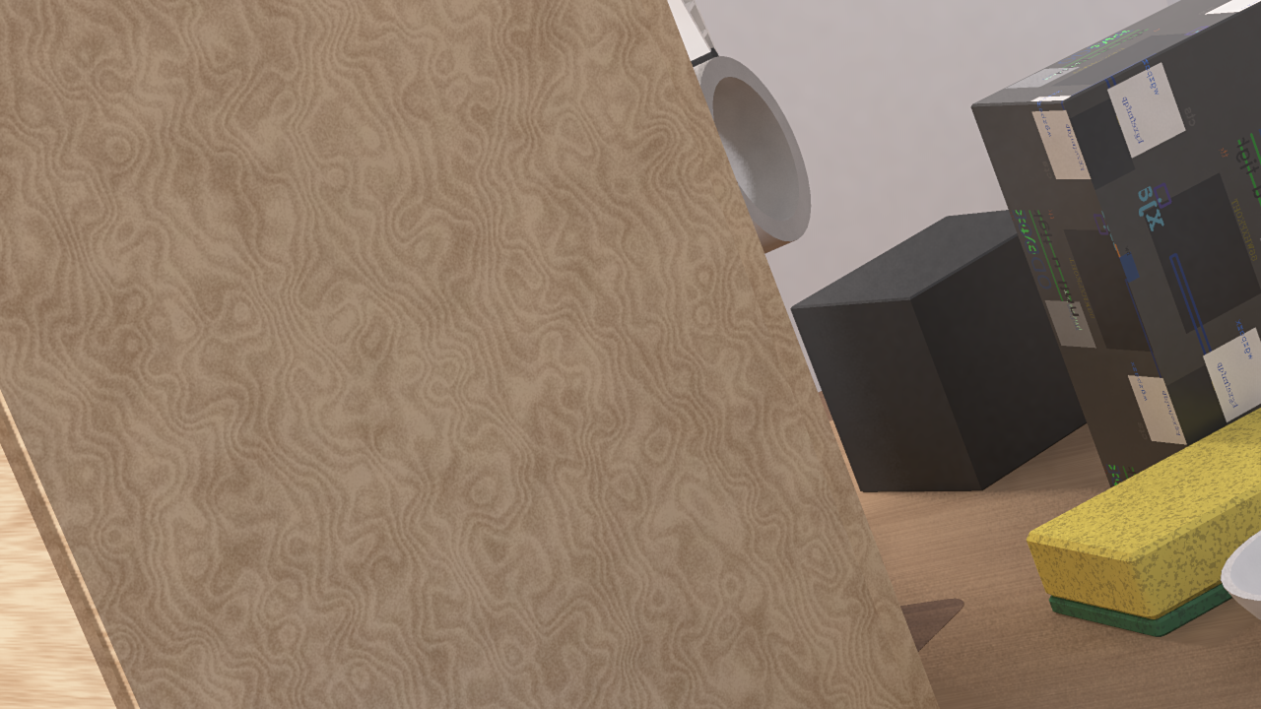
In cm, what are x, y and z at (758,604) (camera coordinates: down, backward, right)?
(7.5, -111.0, 3.8)

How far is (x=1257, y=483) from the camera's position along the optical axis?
1207 millimetres

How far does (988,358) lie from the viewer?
1.421m

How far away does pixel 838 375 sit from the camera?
1453 mm

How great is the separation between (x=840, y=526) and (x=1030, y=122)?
20.8cm

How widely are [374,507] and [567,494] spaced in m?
0.067

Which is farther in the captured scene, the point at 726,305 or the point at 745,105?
the point at 745,105

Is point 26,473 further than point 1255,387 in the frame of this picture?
No

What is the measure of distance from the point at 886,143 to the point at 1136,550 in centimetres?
361.8

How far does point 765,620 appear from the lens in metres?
1.111

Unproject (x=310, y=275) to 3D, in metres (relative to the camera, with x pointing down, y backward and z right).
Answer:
(-0.022, -1.017, -0.088)

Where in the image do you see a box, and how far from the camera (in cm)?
(940, 360), 140.6 cm

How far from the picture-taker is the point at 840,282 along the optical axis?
1466mm

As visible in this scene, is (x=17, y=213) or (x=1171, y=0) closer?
(x=17, y=213)

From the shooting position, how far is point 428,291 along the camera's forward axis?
104.2 centimetres

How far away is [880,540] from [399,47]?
43.0 centimetres

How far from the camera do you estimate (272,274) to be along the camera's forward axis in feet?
3.313

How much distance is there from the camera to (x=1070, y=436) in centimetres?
144.2
